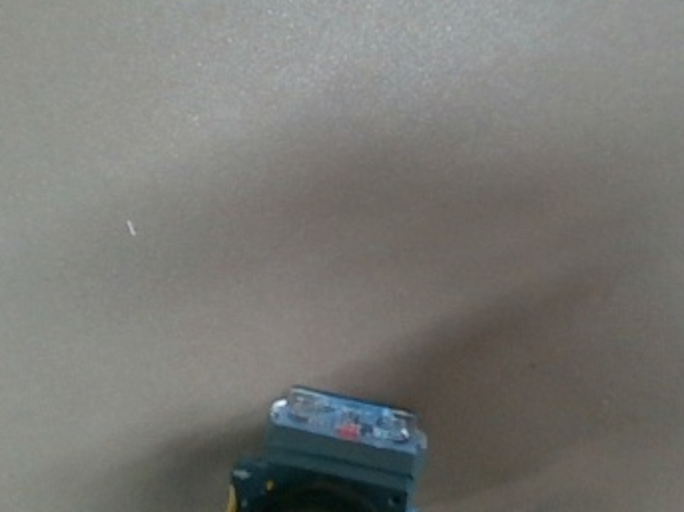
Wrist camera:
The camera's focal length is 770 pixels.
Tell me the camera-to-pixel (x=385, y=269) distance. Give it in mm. Roughly 189 millimetres.
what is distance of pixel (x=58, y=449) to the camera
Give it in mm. Roughly 205 millimetres from the viewpoint.
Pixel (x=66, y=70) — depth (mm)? Approximately 188 millimetres.
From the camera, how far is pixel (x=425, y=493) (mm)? I'd estimate 199 millimetres.
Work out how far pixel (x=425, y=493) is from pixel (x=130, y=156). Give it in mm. Somewhere around 112 millimetres.
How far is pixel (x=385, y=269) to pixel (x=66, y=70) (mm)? Estimated: 90 millimetres.
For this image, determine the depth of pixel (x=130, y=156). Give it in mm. About 190 millimetres.
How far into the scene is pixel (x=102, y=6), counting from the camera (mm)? It's 184 millimetres away.
